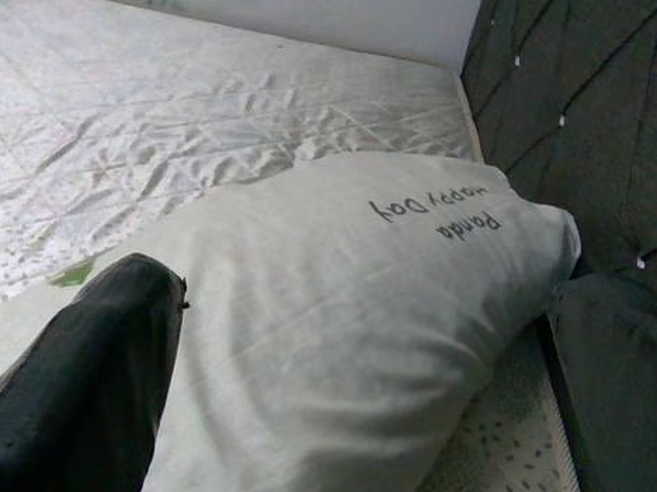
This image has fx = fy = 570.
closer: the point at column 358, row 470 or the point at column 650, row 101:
point at column 358, row 470
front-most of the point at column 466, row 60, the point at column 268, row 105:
point at column 268, row 105
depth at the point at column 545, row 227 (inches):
23
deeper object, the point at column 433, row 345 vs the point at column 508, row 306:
point at column 508, row 306
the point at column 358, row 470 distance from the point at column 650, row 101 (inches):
16
